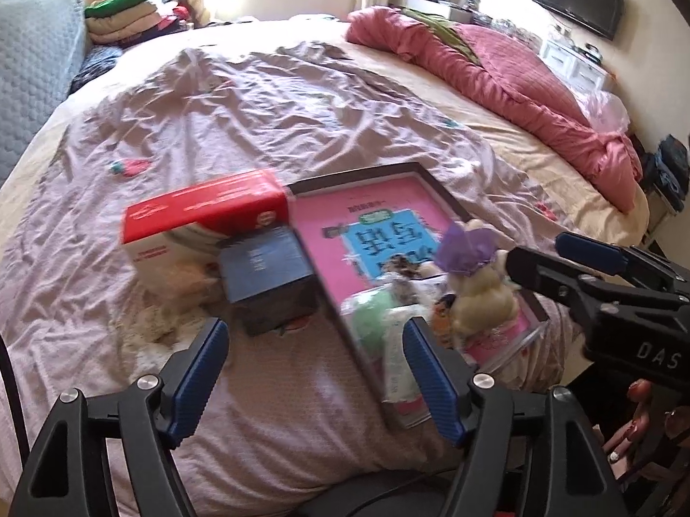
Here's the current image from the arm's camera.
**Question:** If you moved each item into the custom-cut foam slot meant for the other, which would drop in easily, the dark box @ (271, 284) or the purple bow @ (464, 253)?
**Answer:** the purple bow

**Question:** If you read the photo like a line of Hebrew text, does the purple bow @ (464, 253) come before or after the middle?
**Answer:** before

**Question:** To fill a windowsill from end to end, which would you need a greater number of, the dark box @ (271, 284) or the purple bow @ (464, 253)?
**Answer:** the purple bow

